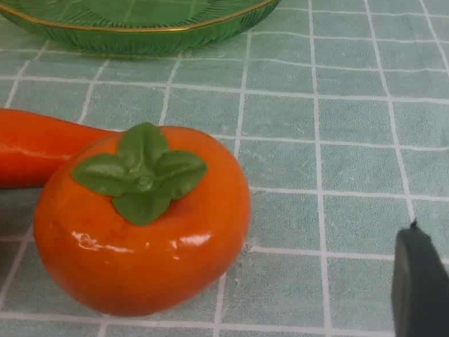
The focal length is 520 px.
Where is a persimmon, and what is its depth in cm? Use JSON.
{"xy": [143, 211], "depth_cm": 19.8}
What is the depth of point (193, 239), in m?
0.200
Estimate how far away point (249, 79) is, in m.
0.357
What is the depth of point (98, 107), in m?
0.328
